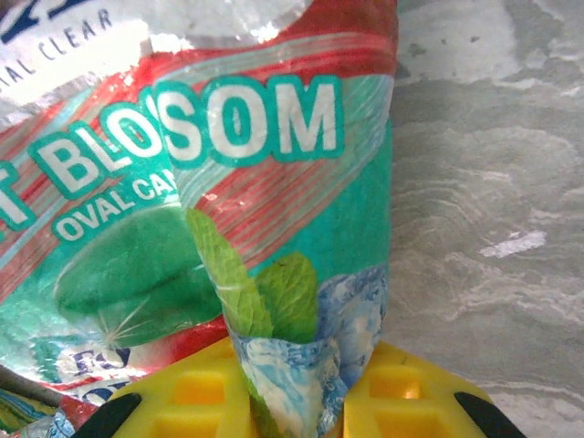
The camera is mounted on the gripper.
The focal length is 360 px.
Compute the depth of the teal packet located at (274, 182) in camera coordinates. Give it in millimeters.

54 millimeters or so.

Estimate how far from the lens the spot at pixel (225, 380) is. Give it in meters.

About 0.070 meters from the camera.

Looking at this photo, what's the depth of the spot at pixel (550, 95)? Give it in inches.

Around 3.3 inches.

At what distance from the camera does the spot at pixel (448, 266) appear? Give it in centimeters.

I'd say 10.1 centimeters.

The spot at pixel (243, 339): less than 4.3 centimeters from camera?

Nope.

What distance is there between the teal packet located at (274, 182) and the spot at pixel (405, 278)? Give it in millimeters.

About 67 millimeters.

